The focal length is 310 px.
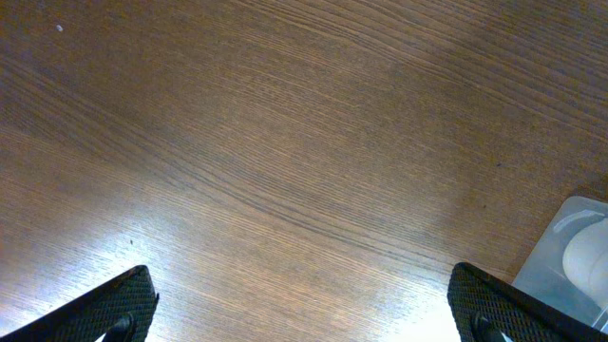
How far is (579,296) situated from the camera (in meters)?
0.276

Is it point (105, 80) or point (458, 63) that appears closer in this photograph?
point (458, 63)

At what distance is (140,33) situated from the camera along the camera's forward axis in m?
0.257

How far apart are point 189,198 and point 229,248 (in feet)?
0.199

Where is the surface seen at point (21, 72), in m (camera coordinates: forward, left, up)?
(0.273, 0.254, 0.089)

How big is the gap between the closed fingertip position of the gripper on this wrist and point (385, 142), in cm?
18.8

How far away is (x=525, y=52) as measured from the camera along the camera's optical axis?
0.237 metres

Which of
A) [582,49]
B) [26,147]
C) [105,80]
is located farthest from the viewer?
[26,147]

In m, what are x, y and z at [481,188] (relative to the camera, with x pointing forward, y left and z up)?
(0.263, -0.151, -0.014)

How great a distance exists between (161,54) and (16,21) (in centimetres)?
12.9

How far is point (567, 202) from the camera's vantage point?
259mm

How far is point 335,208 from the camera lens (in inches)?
10.92

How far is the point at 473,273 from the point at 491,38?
22.4cm

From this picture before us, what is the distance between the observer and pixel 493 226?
27.0 cm

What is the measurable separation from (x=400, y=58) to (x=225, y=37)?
143 millimetres

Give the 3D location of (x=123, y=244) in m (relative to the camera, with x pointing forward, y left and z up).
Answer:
(0.303, 0.180, -0.072)

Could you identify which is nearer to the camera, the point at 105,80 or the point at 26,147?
the point at 105,80

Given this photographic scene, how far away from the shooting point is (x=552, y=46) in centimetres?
23.4

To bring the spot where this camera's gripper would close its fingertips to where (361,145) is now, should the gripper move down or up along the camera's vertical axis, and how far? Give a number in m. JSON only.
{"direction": "up", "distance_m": 0.056}

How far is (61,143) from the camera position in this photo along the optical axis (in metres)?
0.285

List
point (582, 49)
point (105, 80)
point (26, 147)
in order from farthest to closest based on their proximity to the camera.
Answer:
point (26, 147)
point (105, 80)
point (582, 49)

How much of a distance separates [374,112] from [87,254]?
31.2cm

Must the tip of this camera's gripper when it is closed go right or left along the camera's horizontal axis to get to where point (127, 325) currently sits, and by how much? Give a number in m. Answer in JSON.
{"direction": "left", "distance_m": 0.047}

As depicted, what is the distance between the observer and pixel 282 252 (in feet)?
0.955

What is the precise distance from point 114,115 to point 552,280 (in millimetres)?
421

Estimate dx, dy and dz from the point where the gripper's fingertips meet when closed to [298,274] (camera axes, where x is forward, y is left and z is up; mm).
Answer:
(199, 5, -64)

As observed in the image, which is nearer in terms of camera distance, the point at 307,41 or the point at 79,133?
the point at 307,41
